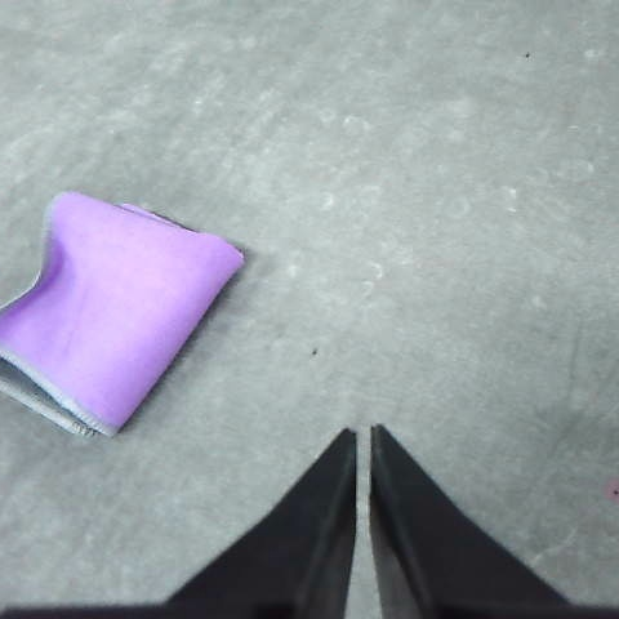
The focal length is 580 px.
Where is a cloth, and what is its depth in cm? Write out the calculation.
Position in the image: (110, 311)
Edges: (38, 412), (158, 216)
Size in pixels = √((158 − 38)² + (412 − 216)²) = 230 px
True size ≈ 13.3 cm
Distance from the camera = focal length × true size ÷ size in pixels = 580 × 13.3 ÷ 230 = 33.5 cm
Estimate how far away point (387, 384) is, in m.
0.296
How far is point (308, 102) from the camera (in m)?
0.408
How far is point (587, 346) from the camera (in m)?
0.282
